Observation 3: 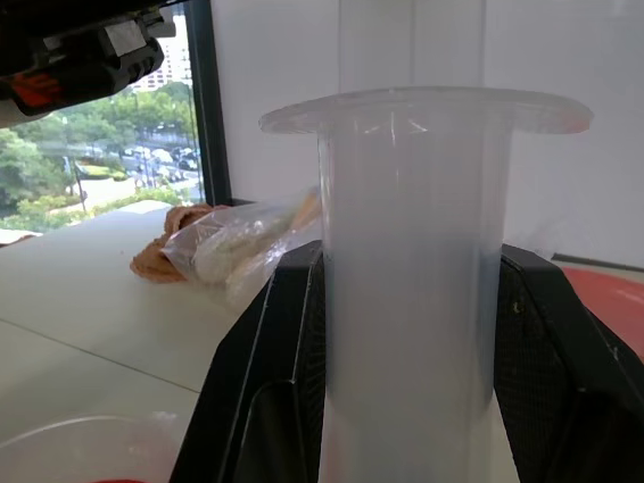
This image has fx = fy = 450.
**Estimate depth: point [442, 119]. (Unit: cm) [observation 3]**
7.3cm

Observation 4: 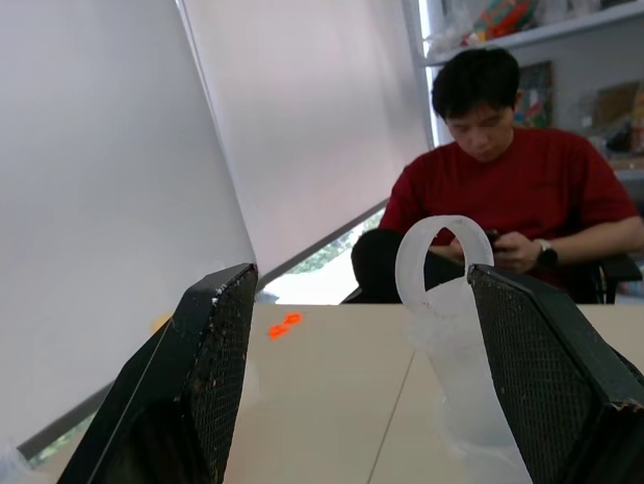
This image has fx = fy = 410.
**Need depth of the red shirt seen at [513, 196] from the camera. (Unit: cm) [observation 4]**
99.3cm

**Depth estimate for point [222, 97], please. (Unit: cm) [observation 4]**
95.6cm

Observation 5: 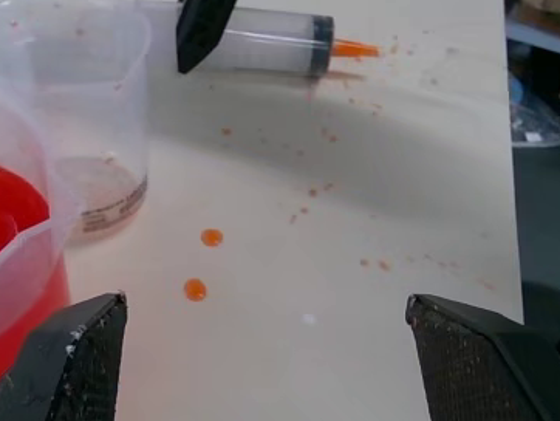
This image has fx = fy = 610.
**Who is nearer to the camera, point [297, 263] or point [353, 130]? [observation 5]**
Point [297, 263]

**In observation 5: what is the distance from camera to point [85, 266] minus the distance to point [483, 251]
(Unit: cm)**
-4.4cm

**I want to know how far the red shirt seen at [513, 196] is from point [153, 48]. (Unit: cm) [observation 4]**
86.8cm

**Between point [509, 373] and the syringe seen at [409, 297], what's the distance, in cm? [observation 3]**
2.1cm

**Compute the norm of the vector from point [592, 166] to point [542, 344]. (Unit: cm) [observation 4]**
107.5cm

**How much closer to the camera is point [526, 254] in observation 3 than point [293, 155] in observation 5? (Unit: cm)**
26.3cm

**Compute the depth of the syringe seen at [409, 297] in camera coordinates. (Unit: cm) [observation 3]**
7.8cm

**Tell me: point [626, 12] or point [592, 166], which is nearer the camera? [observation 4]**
Point [592, 166]

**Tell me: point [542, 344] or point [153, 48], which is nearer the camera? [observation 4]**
Point [542, 344]

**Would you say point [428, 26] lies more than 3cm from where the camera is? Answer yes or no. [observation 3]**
Yes

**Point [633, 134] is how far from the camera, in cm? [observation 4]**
126.0cm

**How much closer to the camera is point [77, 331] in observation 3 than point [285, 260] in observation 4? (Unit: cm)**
66.6cm

